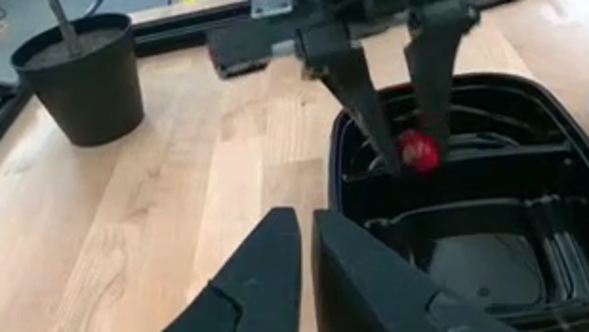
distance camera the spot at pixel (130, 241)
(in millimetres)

465 millimetres

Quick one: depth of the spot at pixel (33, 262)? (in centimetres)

46.6 centimetres

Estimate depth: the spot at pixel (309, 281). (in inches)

14.8 inches

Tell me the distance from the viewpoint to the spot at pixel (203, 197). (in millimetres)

491 millimetres

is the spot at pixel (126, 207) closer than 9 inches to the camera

no

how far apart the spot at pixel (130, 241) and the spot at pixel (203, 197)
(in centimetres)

6.6 centimetres

